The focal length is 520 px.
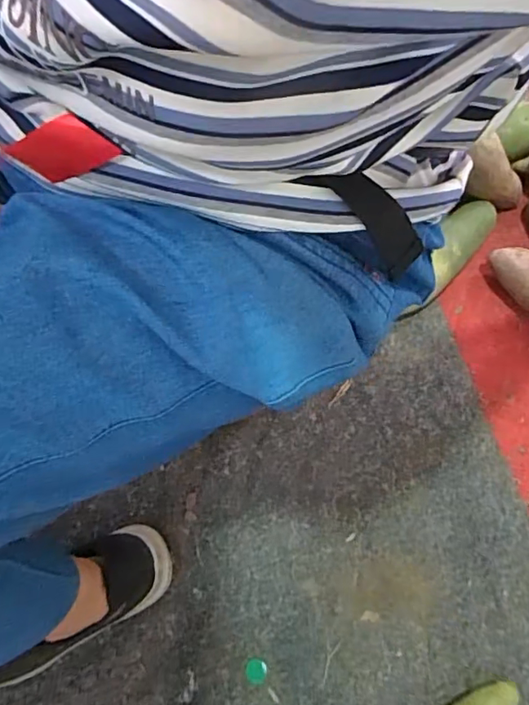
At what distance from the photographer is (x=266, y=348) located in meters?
0.255

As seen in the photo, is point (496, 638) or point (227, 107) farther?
point (496, 638)

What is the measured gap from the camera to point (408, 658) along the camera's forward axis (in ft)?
1.695

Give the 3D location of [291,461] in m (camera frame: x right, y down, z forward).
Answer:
(0.030, 0.121, 0.584)

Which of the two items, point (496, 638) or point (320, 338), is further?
point (496, 638)

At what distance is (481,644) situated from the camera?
0.520 m

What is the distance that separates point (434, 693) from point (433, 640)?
4.5cm

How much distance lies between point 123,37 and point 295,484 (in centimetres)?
49.3

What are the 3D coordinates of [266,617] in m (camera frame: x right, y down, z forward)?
(0.002, 0.266, 0.528)

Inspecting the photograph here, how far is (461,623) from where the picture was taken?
1.732ft

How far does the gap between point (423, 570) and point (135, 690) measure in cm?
30.7

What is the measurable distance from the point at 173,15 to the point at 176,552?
1.674 ft

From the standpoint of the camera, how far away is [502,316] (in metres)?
0.667

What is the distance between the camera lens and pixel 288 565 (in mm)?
546

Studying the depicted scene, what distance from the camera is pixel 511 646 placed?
0.517 m

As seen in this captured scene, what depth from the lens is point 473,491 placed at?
569 millimetres

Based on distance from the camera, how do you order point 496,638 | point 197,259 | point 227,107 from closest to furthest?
point 227,107, point 197,259, point 496,638

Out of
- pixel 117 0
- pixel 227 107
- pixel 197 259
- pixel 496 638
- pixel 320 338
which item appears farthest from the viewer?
pixel 496 638

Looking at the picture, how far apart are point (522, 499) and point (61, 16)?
59.2cm

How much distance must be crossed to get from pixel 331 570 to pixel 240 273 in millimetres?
410

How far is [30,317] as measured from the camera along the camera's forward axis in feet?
0.628

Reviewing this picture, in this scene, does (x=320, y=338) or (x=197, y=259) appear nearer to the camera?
(x=197, y=259)

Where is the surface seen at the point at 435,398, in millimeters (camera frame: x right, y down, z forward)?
(199, 54, 610)
